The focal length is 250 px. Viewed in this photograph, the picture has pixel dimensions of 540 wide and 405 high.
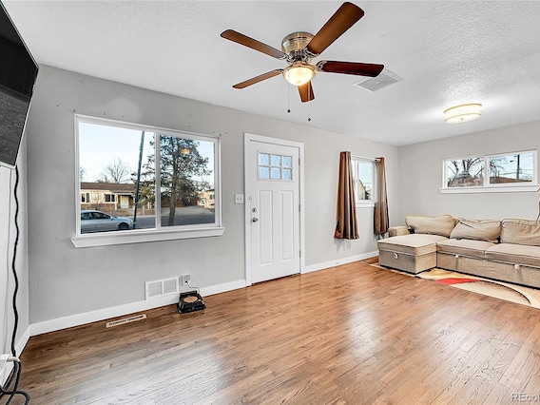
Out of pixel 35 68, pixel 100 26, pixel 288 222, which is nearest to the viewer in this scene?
pixel 35 68

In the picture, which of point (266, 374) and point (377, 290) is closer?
point (266, 374)

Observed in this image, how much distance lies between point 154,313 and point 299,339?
60.7 inches

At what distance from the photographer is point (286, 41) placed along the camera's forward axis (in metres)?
1.83

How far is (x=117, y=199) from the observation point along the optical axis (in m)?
2.59

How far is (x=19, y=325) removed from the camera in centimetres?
194

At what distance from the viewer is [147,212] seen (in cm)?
275

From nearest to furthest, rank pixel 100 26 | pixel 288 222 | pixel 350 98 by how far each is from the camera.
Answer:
pixel 100 26 → pixel 350 98 → pixel 288 222

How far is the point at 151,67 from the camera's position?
2.26 m

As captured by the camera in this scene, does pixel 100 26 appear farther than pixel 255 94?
No

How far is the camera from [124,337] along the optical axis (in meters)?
2.17

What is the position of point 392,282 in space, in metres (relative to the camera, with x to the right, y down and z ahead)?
(1.72, 1.13, 3.56)

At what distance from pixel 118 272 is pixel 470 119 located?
15.1 feet

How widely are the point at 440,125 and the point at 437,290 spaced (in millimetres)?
2627

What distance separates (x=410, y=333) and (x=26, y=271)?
10.9ft

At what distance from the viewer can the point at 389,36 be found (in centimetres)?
187

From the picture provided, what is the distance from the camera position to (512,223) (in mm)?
3873

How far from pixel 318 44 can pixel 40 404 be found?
2.71m

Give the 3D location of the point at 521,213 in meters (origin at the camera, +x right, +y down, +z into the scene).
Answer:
(4.08, 0.18, 4.12)

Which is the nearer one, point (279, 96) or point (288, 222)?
point (279, 96)

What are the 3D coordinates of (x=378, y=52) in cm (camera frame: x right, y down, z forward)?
(89, -123, 208)

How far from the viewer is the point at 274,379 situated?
1.65 metres

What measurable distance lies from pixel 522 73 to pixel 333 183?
2571 mm
